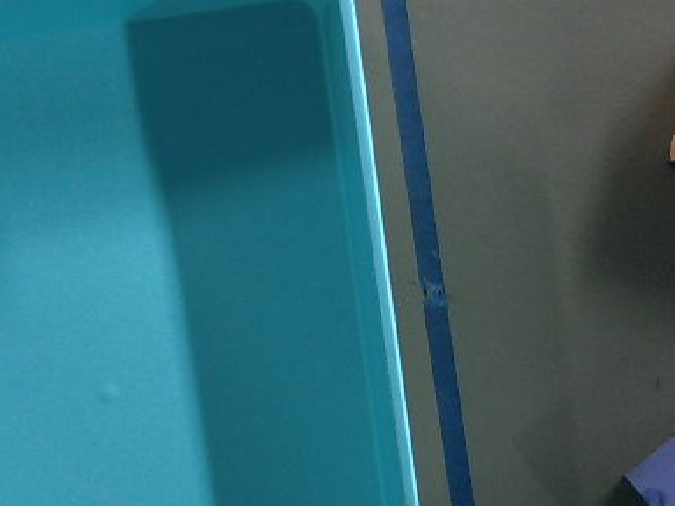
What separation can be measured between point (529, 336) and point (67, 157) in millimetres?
208

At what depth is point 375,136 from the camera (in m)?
0.341

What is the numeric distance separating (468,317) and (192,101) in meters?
0.146

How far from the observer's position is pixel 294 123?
1.111 feet

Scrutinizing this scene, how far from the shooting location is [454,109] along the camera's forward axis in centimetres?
33.9

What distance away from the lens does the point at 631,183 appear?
1.115ft

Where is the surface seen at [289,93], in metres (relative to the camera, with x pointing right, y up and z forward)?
(-0.020, 0.065, 0.338)

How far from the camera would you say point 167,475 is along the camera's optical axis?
351 millimetres

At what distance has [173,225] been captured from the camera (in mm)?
342

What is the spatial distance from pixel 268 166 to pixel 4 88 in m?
0.113

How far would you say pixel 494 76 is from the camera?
0.337 metres

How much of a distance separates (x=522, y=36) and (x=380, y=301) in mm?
152

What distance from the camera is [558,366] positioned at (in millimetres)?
347

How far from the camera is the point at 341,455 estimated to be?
0.350 metres

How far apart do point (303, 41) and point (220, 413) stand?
160mm

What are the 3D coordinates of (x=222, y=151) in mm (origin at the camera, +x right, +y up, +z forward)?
(-48, 42, 340)

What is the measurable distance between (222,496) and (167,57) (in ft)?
0.615

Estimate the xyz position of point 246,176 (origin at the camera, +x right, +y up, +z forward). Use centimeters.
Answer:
(-3.8, 3.2, 34.1)
